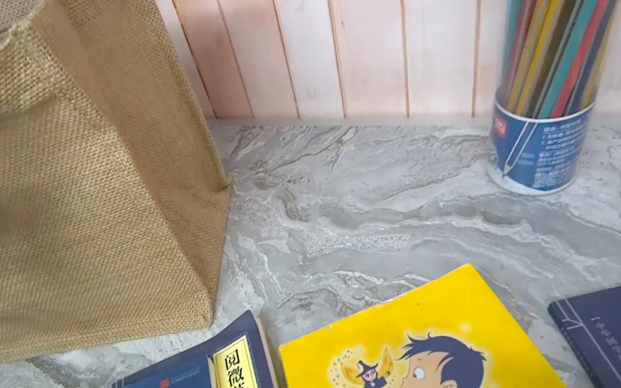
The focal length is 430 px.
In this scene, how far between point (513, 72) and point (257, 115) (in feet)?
1.167

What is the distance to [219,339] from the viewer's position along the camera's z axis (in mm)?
328

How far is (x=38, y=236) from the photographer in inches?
11.11

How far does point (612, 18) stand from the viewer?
0.945ft

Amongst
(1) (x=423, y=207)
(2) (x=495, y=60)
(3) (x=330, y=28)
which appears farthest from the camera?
(3) (x=330, y=28)

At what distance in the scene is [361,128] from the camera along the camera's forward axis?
0.503 metres

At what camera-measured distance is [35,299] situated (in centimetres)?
32.0

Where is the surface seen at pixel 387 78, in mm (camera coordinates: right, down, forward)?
(85, -121, 515)

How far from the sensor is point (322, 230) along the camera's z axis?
0.403 m

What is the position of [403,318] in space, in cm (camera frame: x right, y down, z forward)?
(6.2, 8.0, 29.0)

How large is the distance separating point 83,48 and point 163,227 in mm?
116

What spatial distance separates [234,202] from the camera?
0.465 meters

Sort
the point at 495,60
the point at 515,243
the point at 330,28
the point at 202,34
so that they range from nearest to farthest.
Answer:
the point at 515,243
the point at 495,60
the point at 330,28
the point at 202,34

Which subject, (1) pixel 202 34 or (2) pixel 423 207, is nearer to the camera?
(2) pixel 423 207

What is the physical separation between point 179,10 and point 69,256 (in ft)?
1.184

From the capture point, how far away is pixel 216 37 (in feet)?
1.822

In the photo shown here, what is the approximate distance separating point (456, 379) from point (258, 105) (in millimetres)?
431

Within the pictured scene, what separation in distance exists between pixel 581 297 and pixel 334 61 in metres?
0.346

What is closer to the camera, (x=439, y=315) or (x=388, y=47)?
(x=439, y=315)

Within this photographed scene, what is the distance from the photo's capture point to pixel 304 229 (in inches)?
16.17

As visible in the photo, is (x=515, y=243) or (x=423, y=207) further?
(x=423, y=207)

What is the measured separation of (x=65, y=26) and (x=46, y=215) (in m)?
0.112

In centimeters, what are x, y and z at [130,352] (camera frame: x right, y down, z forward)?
(-15.8, 12.9, 35.1)
